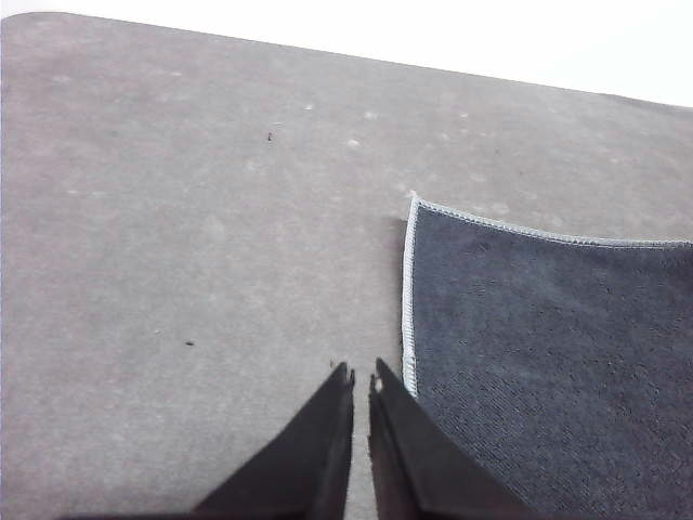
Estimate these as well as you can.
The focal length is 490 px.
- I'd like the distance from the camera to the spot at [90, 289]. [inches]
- The camera is 10.7 inches from the spot at [90, 289].
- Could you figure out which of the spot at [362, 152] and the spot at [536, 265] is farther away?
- The farther one is the spot at [362, 152].
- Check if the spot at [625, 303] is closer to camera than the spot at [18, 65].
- Yep.
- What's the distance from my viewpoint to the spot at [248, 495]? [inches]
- It's about 2.8 inches away.
